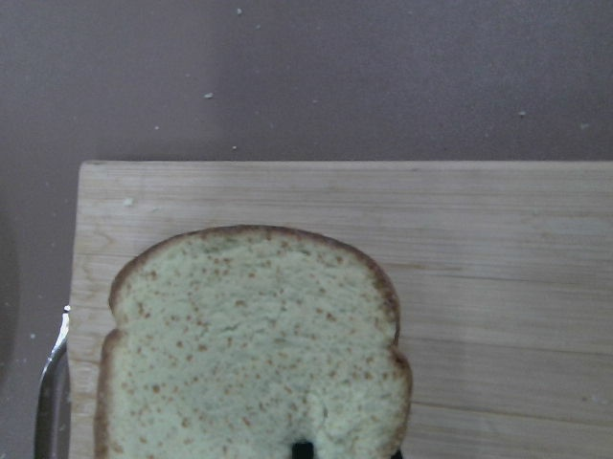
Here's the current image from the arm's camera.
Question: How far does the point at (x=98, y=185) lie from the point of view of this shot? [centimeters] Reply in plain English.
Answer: Estimated at 19.2 cm.

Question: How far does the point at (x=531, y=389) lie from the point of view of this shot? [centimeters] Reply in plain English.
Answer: Estimated at 15.0 cm.

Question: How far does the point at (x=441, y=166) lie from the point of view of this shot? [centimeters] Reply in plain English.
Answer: Estimated at 16.2 cm.

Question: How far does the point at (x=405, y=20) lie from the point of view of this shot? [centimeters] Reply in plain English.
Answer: Estimated at 18.7 cm.

